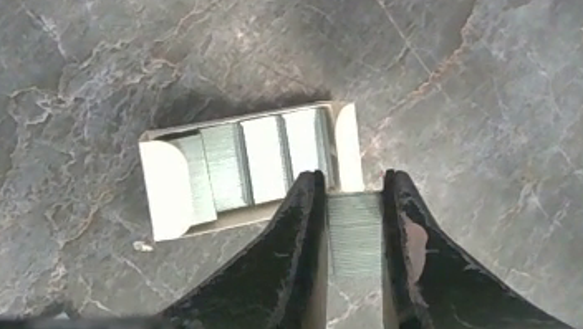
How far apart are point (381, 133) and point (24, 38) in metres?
0.111

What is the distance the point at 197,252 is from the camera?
22.9cm

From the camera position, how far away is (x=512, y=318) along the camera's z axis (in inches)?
2.95

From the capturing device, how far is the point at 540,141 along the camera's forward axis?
0.835 ft

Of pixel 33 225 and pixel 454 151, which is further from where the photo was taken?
pixel 454 151

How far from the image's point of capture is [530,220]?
0.261 m

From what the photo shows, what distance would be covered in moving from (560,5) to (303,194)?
16.1 centimetres

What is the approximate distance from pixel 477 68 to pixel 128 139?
117 millimetres

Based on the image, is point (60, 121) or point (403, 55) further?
point (403, 55)

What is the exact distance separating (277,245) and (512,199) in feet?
0.568

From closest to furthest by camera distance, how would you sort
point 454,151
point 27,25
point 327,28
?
1. point 27,25
2. point 327,28
3. point 454,151

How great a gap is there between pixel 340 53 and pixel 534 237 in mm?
104

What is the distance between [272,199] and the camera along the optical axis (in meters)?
0.223

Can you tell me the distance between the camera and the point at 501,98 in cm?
24.6

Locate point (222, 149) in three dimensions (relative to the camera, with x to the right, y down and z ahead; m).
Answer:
(-0.020, -0.005, 0.215)

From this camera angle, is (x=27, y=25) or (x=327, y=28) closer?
(x=27, y=25)

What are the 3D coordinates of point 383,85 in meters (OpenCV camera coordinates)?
(0.030, -0.026, 0.233)

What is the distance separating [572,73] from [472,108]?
0.139 ft

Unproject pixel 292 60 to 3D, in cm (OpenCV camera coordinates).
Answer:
(0.1, -3.3, 22.2)

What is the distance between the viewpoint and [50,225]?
215 millimetres

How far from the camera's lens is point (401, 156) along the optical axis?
24.0cm

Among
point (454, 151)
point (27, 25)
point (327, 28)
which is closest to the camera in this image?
point (27, 25)

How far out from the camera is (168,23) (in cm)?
21.0
